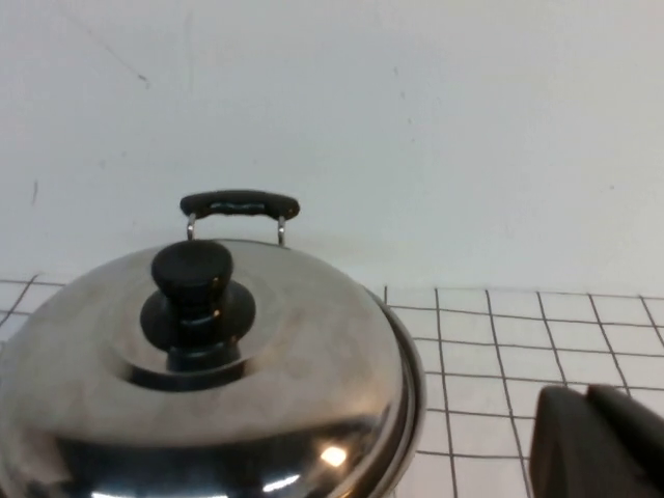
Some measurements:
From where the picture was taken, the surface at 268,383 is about 27.3 cm away.
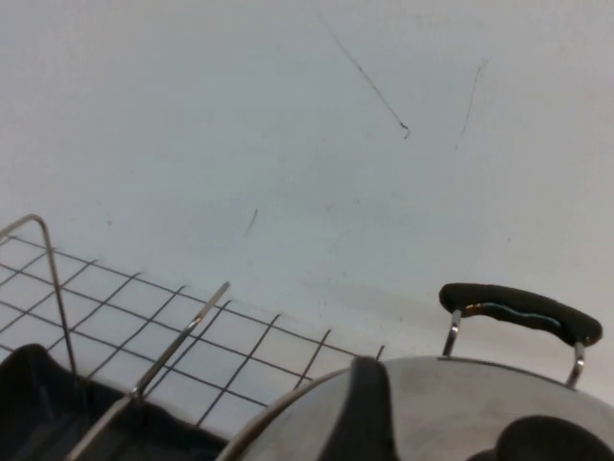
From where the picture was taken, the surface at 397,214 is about 44.9 cm away.
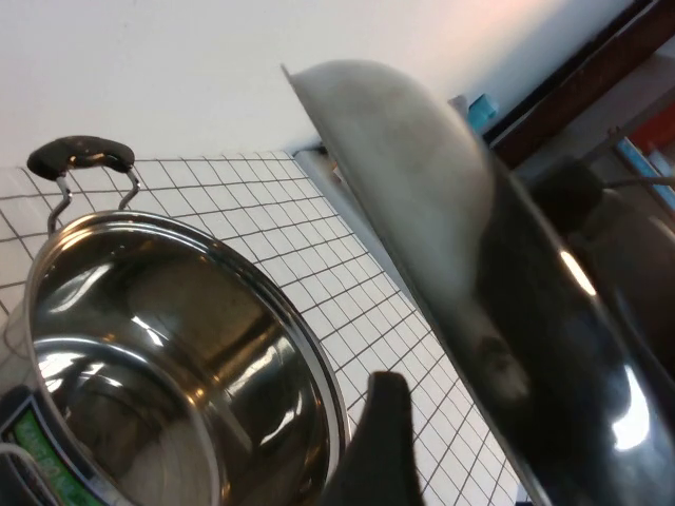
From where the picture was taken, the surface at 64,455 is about 29.9 cm away.
